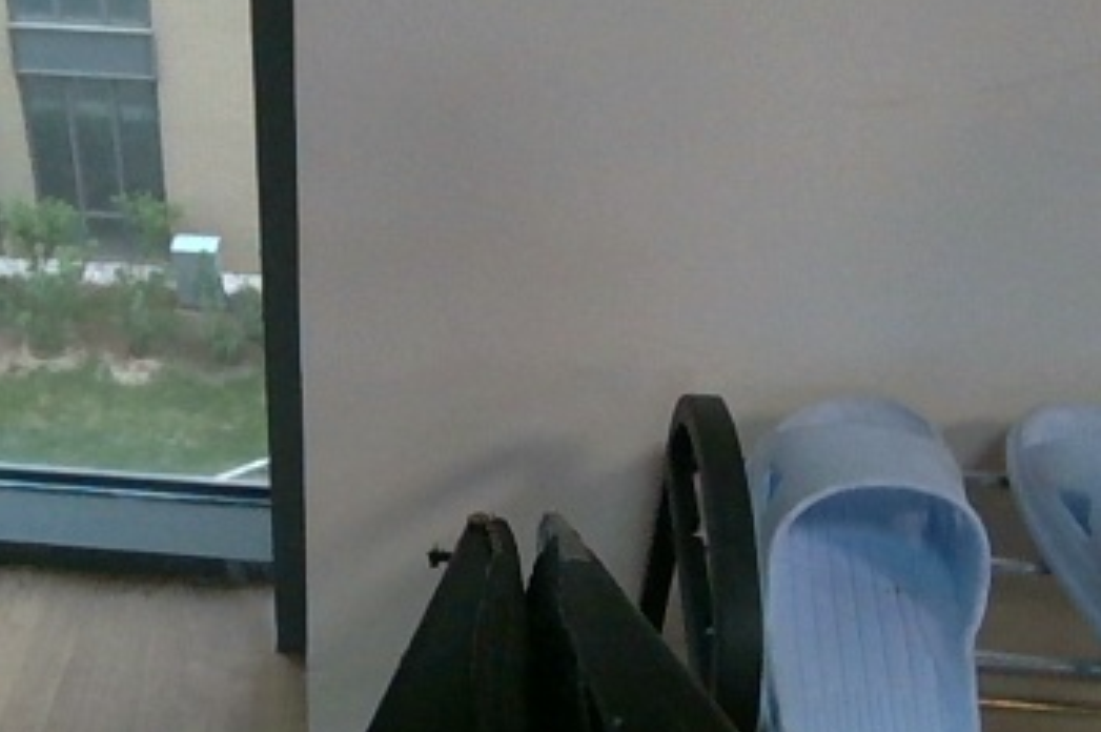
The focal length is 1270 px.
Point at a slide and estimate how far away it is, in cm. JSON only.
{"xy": [875, 616], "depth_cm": 51.8}
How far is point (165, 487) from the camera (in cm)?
126.3
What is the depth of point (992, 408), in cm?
63.9
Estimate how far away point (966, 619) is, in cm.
50.6
